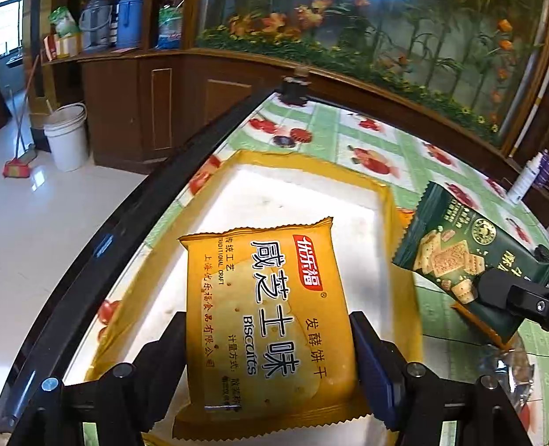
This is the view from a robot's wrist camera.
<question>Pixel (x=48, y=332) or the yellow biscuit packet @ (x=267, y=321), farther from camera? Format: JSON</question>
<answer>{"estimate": "pixel (x=48, y=332)"}</answer>
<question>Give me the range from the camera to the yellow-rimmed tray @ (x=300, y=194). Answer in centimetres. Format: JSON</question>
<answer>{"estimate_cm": 32}</answer>
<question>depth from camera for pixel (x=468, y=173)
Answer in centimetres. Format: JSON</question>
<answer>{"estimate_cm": 56}</answer>
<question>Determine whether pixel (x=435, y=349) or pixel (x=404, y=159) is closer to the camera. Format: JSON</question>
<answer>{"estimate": "pixel (x=435, y=349)"}</answer>
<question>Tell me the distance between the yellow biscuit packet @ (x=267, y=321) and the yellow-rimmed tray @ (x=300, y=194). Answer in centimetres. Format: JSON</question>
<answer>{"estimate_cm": 23}</answer>
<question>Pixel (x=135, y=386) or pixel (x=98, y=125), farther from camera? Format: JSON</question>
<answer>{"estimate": "pixel (x=98, y=125)"}</answer>
